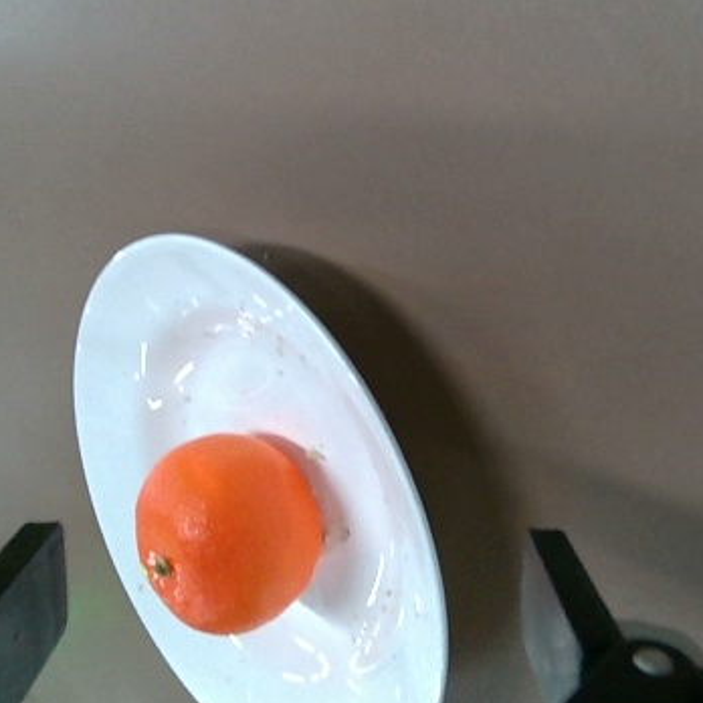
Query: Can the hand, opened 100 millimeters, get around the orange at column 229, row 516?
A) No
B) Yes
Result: B)
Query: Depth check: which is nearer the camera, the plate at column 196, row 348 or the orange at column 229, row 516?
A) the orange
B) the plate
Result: A)
